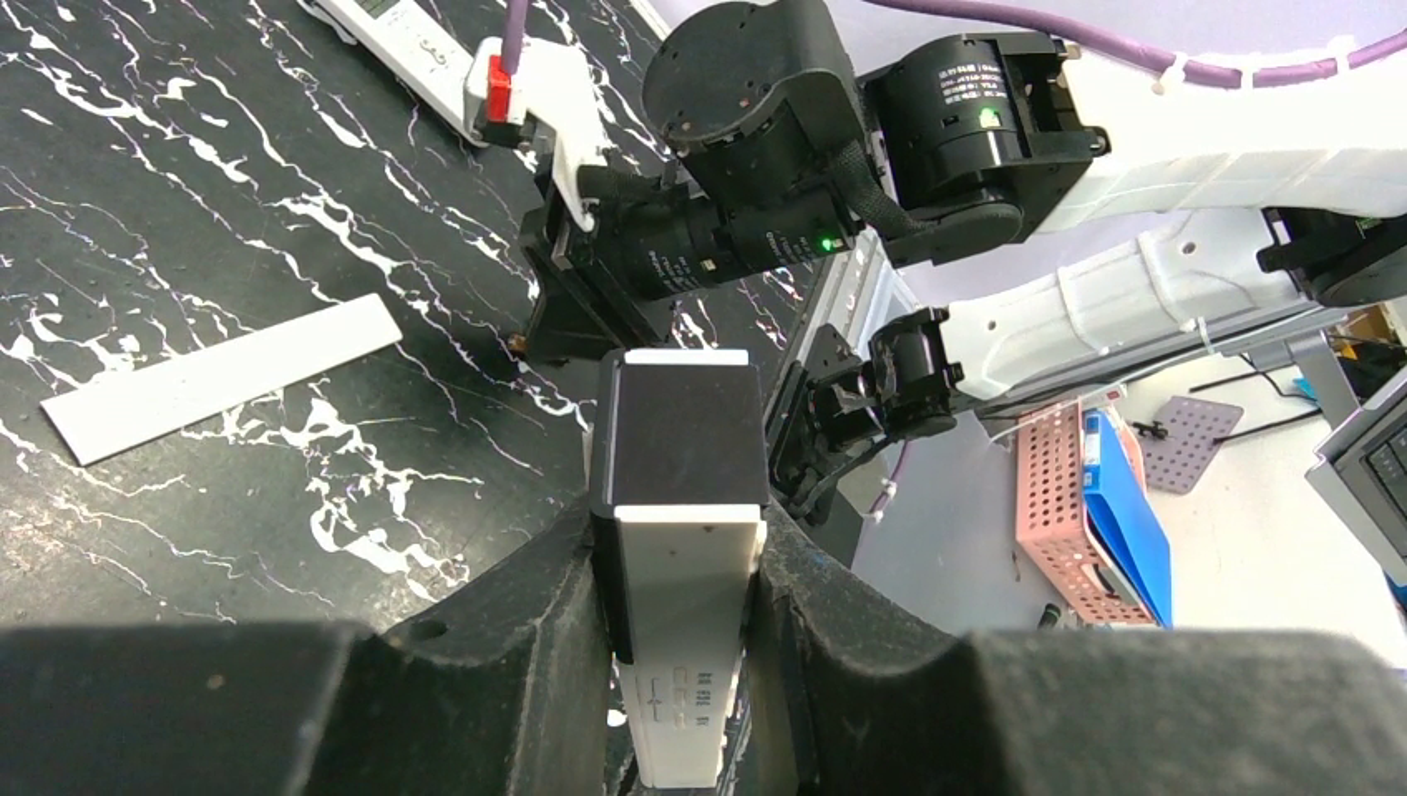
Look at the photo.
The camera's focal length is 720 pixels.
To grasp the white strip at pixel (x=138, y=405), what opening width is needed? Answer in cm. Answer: 2.8cm
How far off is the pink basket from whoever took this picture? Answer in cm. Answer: 80.0cm
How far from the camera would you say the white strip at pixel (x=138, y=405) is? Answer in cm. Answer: 29.8cm
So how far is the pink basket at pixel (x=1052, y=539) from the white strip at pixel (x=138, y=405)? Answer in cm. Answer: 82.6cm
